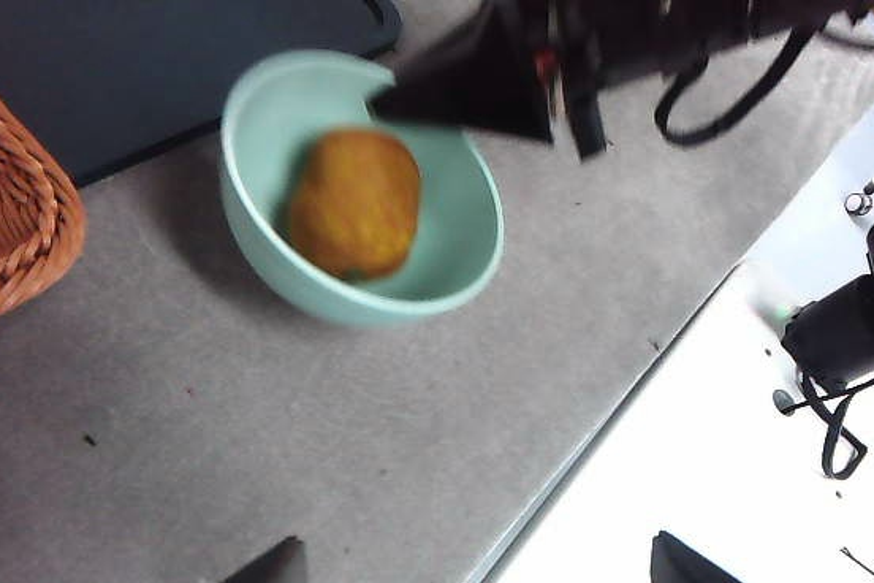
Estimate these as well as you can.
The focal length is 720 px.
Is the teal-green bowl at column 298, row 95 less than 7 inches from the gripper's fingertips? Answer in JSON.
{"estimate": false}
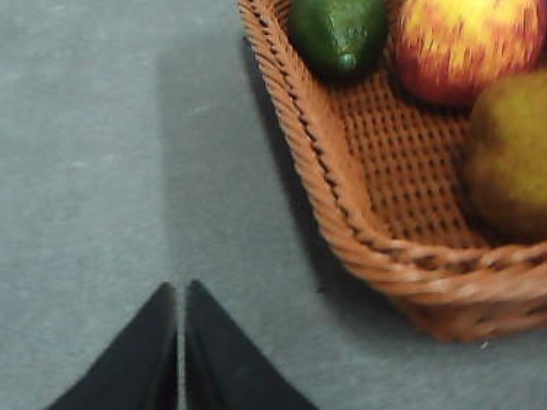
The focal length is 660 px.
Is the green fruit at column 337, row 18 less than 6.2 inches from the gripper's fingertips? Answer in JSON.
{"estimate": false}
